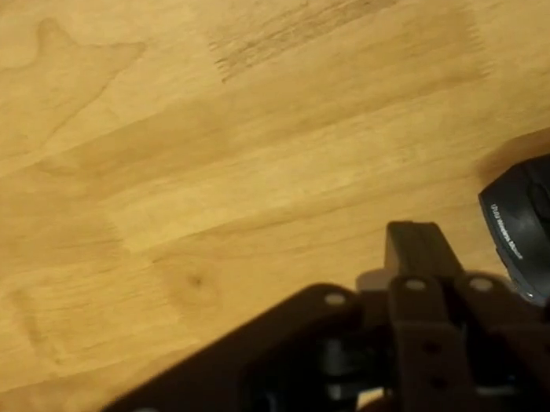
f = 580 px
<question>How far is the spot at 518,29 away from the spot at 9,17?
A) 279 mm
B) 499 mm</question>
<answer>A)</answer>
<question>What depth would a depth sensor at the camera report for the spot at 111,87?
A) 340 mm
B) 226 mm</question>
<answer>A)</answer>
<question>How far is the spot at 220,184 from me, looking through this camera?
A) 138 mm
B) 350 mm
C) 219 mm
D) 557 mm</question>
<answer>B)</answer>
